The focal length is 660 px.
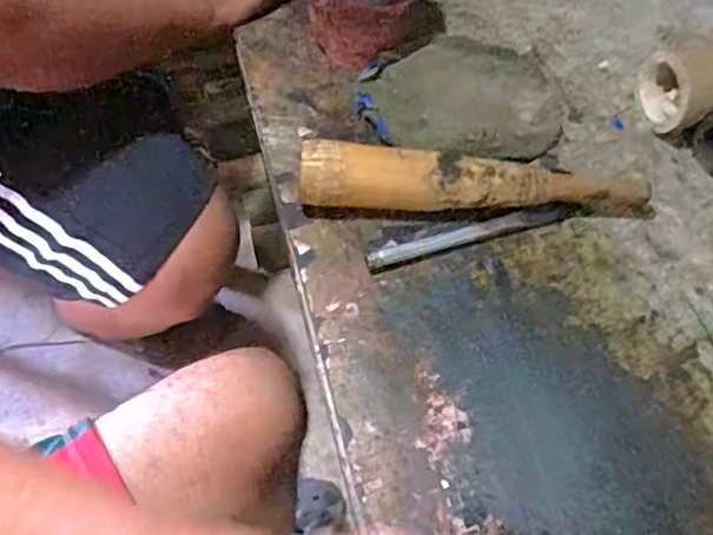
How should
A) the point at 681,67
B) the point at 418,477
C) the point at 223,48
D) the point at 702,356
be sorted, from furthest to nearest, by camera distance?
the point at 223,48 → the point at 681,67 → the point at 702,356 → the point at 418,477

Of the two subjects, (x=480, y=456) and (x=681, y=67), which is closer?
(x=480, y=456)

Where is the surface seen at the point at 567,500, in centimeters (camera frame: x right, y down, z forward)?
(13.7, 15.1, 43.1)

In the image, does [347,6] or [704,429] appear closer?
[704,429]

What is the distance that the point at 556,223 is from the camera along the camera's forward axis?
1.770 ft

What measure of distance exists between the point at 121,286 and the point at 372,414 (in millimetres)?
293

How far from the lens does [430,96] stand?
1.922 ft

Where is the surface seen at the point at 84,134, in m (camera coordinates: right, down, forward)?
(-0.250, -0.122, 0.609)

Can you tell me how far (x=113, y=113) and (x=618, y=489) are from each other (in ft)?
1.700

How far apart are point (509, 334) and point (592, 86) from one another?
0.949 ft

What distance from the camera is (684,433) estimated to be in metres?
0.457

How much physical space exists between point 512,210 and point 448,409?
17.4cm

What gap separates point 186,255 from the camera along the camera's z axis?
61.7 centimetres

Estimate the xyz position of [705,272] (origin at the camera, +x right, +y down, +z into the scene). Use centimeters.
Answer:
(28.1, 0.4, 53.4)

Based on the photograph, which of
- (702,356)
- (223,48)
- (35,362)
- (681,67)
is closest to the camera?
(702,356)

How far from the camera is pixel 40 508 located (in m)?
0.290

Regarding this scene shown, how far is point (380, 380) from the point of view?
1.525ft

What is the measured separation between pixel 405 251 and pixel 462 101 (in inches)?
6.24

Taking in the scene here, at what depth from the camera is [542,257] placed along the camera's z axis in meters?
0.528

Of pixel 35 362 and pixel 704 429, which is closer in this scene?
pixel 704 429

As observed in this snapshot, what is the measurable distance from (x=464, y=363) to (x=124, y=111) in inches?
15.20

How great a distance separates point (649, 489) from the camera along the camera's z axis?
1.428 ft

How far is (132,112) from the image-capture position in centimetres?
61.6
